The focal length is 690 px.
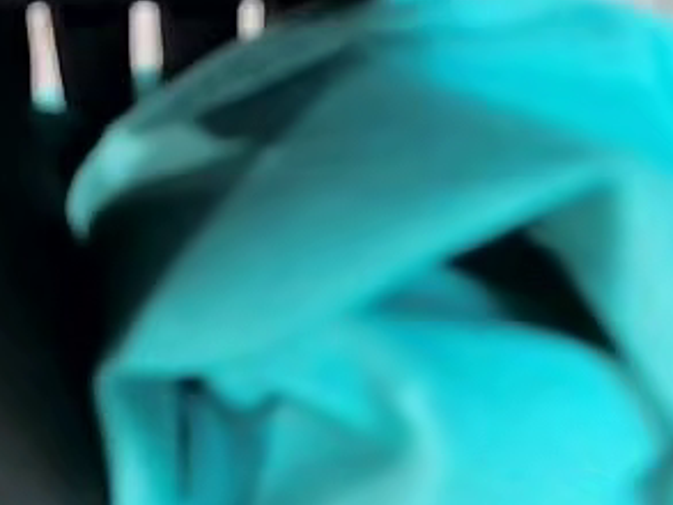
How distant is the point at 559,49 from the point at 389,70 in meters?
0.021

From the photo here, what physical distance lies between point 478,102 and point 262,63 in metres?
0.025

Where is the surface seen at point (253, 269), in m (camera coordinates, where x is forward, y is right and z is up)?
(0.074, -0.009, -0.002)

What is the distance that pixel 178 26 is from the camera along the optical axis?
0.080m

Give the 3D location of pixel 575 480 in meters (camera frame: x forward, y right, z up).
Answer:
(0.086, 0.025, -0.024)

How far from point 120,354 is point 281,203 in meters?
0.024

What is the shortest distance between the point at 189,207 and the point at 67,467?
32 millimetres

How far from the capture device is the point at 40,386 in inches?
2.81

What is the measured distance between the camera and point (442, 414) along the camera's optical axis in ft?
0.262

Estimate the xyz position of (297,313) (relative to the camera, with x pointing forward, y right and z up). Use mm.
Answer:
(73, -4, -6)

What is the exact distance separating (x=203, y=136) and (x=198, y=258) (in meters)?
0.015

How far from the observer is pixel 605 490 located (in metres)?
0.088

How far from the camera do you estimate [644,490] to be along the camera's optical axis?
0.301 feet

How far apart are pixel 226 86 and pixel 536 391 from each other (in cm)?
4.8

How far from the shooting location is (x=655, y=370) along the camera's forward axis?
0.284 ft

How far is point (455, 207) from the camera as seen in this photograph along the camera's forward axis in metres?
0.075

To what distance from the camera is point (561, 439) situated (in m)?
0.085

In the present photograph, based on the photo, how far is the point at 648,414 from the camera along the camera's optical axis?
8.8 centimetres
